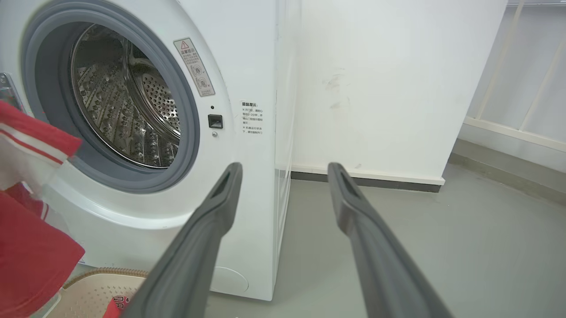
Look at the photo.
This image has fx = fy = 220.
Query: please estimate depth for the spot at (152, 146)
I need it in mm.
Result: 724 mm
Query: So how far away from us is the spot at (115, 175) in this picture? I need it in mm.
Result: 453 mm
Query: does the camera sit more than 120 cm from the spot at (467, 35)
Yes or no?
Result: No
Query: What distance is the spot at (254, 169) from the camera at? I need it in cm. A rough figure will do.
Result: 36 cm
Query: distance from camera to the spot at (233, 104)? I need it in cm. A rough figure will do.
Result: 31 cm
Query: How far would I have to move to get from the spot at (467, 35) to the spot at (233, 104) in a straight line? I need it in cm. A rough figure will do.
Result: 89 cm
